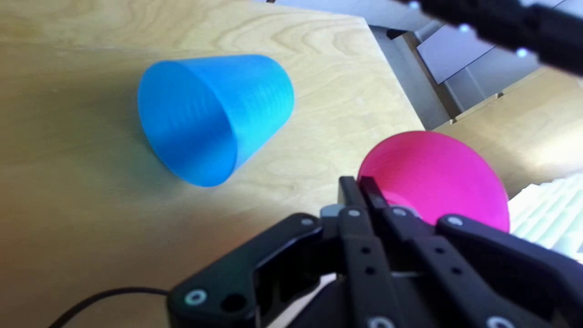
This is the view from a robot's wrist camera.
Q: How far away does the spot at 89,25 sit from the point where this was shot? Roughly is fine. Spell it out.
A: twenty-three centimetres
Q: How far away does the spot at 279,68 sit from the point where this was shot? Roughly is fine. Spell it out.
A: twenty-three centimetres
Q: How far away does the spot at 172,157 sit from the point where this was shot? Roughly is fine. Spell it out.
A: twenty-two centimetres
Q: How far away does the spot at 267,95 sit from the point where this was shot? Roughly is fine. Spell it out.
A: twenty-one centimetres
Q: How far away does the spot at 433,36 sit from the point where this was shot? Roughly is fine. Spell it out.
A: two hundred forty-three centimetres
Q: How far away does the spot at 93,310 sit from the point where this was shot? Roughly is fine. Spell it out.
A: seventeen centimetres
